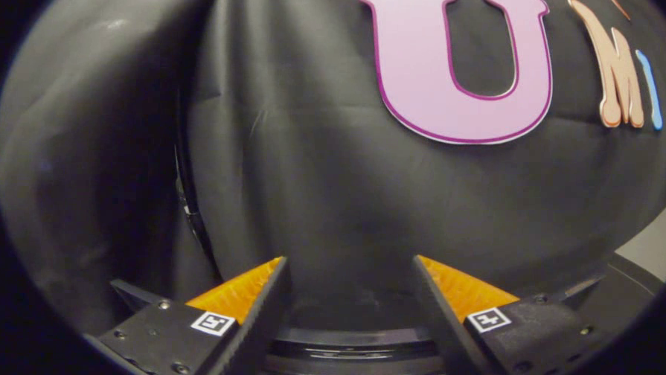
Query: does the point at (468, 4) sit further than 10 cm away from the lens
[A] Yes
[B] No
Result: A
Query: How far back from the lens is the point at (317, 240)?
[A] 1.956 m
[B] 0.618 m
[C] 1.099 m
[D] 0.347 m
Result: D
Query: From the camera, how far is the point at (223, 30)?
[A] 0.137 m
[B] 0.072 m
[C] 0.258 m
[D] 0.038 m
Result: C
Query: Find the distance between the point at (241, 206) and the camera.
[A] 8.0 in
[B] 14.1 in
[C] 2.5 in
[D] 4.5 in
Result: B
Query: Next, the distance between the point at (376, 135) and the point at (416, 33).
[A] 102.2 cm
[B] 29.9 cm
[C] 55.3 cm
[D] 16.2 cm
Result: D
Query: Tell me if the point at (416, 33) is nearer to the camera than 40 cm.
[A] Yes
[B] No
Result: A
